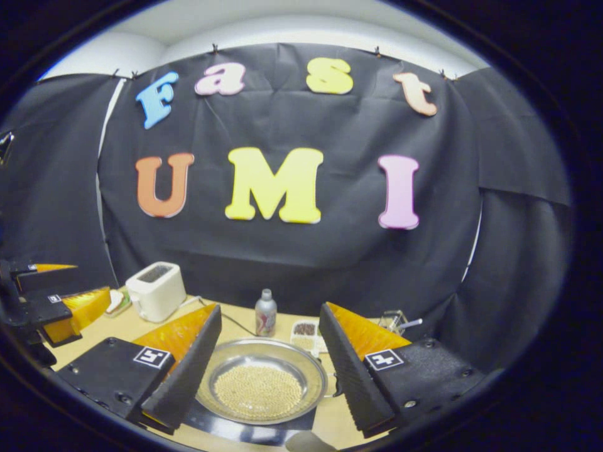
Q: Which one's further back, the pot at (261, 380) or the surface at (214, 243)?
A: the surface at (214, 243)
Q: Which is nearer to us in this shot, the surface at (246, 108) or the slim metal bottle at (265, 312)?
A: the slim metal bottle at (265, 312)
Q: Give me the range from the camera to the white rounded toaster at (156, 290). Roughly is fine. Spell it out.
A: forty-eight centimetres
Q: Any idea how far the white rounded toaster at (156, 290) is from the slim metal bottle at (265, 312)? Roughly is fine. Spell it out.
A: thirty-five centimetres
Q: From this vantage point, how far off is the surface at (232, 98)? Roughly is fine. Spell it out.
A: sixty-seven centimetres
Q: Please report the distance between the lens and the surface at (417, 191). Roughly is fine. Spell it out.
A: sixty-nine centimetres
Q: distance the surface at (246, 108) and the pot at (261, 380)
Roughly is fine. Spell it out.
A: one hundred two centimetres
